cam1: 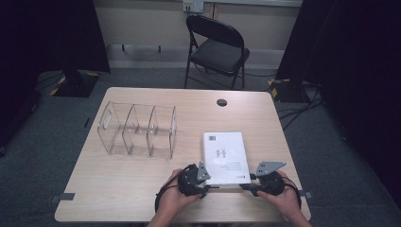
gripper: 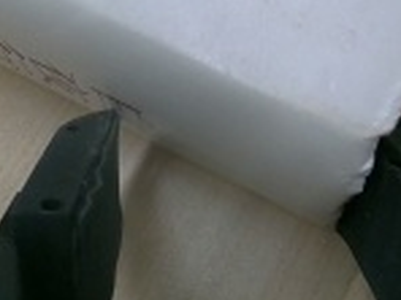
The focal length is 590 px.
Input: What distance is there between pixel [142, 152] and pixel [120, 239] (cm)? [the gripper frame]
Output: 2.0
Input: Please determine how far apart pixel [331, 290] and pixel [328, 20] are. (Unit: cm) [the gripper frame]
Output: 5.2
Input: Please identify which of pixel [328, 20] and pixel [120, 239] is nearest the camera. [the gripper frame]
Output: pixel [328, 20]
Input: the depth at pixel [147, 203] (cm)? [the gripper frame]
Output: 11.5
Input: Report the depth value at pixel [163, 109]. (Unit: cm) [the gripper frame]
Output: 9.1
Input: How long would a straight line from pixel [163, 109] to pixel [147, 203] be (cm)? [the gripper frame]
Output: 3.0
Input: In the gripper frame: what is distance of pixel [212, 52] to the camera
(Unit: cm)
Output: 8.1
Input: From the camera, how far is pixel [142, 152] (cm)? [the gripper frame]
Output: 11.8
